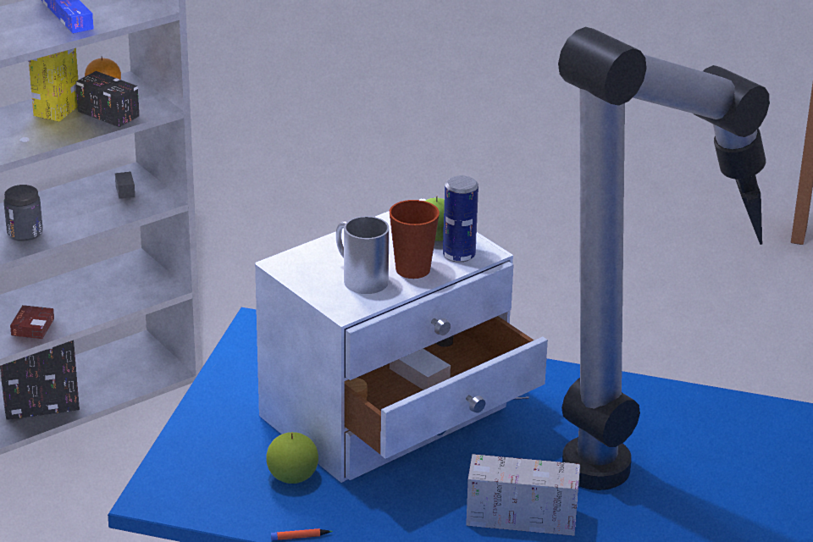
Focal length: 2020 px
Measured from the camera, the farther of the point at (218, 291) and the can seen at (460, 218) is the point at (218, 291).
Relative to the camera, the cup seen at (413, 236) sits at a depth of 3.1 meters.
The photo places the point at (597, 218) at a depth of 2.9 meters.
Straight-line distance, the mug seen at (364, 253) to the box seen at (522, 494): 0.4 meters.
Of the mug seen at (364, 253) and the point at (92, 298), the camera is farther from the point at (92, 298).
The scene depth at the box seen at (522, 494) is 3.1 meters.
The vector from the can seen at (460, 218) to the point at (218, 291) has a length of 2.1 meters.
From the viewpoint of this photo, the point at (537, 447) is 3.3 meters away.
